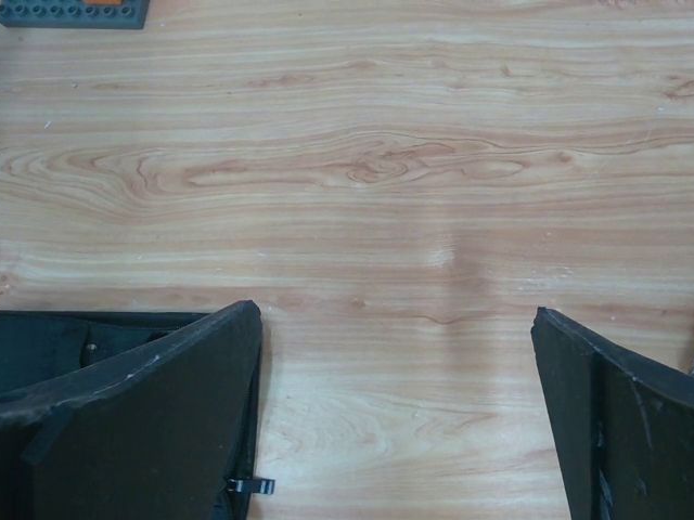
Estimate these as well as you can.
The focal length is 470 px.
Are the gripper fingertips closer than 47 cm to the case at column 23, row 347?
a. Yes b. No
a. Yes
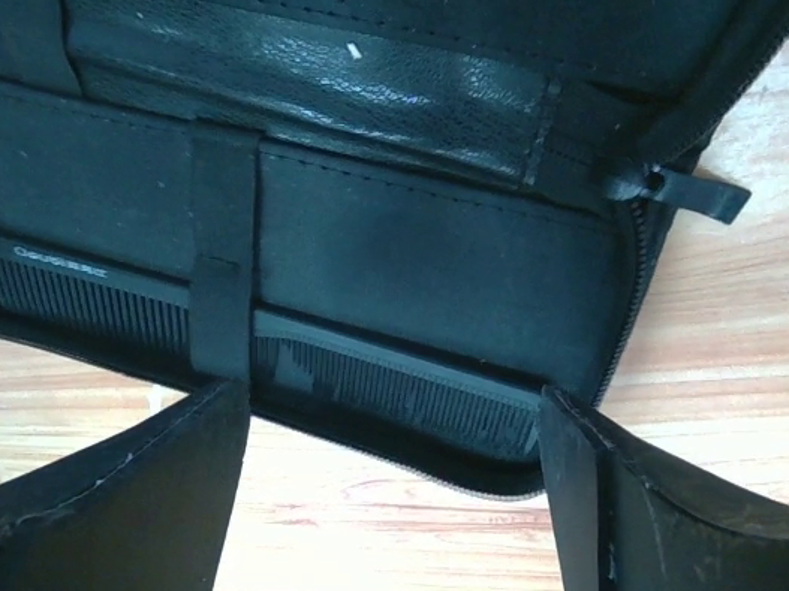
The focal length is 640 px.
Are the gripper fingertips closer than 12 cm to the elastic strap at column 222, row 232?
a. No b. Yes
b. Yes
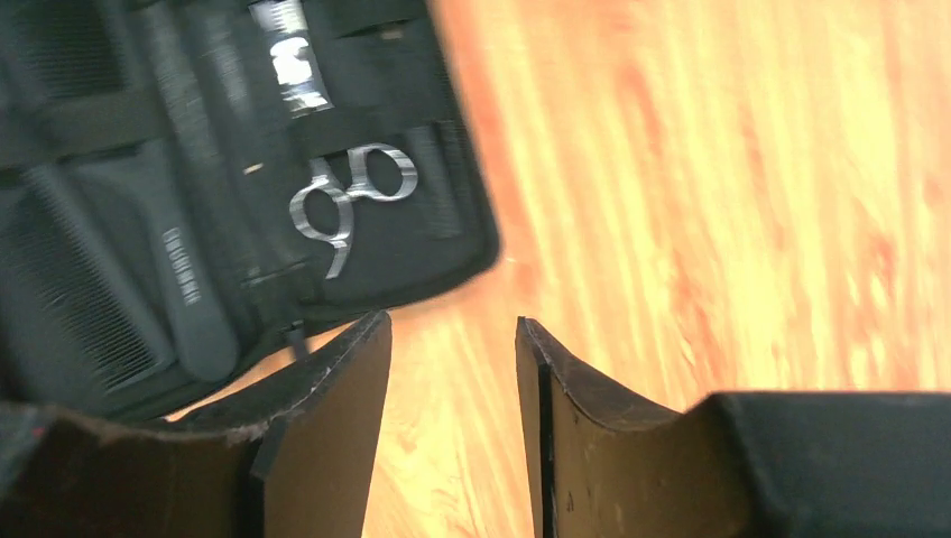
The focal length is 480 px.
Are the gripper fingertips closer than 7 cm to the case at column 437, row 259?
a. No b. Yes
a. No
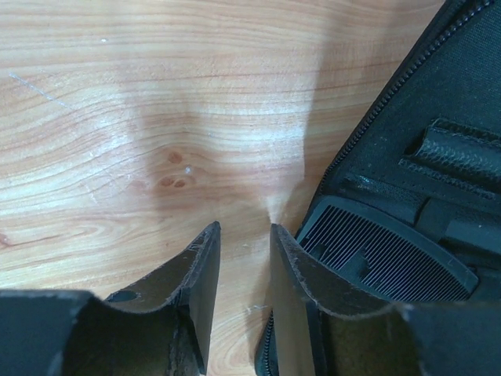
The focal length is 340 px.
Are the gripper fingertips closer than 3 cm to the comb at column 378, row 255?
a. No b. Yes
a. No
